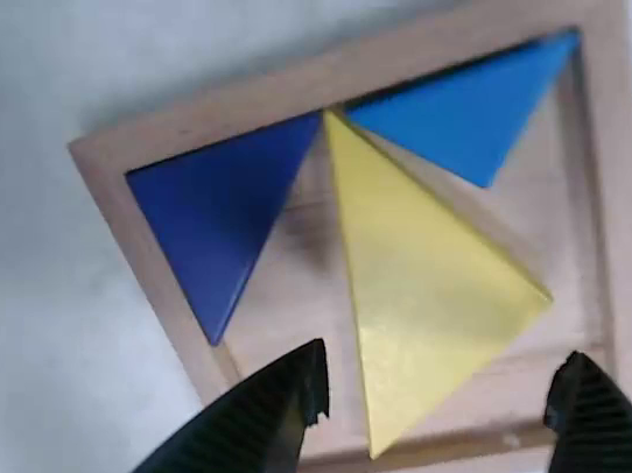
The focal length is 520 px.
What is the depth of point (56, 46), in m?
0.119
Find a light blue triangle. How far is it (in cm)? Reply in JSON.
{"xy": [483, 104], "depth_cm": 11.8}
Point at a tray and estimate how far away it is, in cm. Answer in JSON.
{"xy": [625, 234], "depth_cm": 12.9}
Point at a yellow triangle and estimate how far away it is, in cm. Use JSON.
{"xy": [428, 303], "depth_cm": 14.3}
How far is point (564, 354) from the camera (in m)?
0.151
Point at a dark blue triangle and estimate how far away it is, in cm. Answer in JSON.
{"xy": [219, 221], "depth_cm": 13.4}
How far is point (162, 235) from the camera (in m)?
0.136
